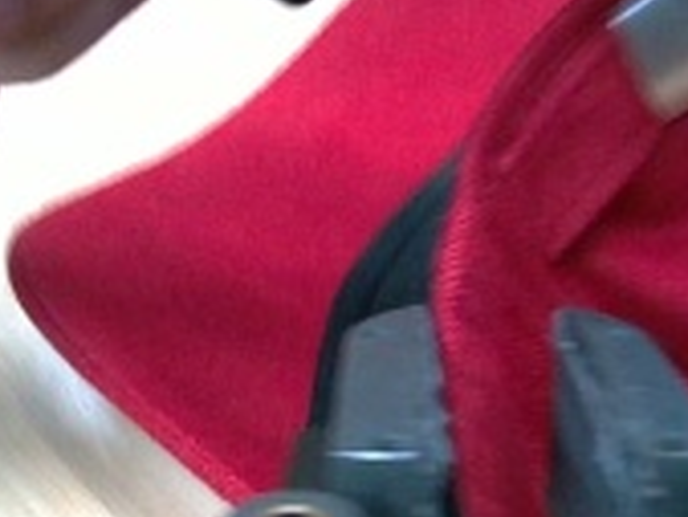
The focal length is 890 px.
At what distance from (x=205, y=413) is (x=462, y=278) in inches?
3.57

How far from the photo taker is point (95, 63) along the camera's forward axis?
10.77 inches

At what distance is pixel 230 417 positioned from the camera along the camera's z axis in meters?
0.168

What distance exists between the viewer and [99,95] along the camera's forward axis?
10.32 inches

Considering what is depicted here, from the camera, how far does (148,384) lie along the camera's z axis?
0.177 metres

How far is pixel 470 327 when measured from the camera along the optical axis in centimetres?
9.3

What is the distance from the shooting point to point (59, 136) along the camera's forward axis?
0.827ft

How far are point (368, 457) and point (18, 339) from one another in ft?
0.501

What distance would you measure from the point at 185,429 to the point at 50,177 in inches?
3.91

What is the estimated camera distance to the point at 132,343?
0.181m

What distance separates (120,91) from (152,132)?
0.93 inches

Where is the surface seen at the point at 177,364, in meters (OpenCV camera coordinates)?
(-0.032, 0.021, 0.176)

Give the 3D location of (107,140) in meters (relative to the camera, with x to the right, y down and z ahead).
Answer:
(-0.063, -0.031, 0.247)

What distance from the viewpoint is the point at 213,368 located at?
0.568 ft

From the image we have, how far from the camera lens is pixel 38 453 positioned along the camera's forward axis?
18.2cm

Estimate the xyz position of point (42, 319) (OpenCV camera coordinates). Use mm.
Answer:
(-63, 13, 190)
